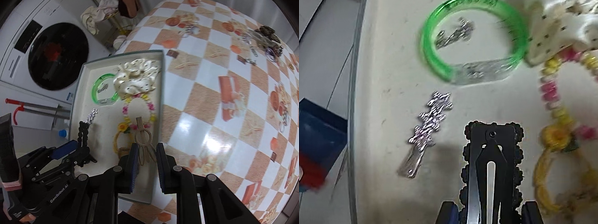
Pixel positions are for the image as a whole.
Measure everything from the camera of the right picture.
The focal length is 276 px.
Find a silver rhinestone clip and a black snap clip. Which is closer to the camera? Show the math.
Silver rhinestone clip: pixel (427, 129), depth ≈ 18.4 cm
Black snap clip: pixel (491, 204), depth ≈ 12.2 cm
Comparison: 12.2 < 18.4
Answer: black snap clip
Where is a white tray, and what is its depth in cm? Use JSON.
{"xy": [363, 102], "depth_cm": 17.1}
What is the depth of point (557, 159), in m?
0.191
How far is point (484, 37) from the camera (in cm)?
20.3
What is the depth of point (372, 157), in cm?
17.9
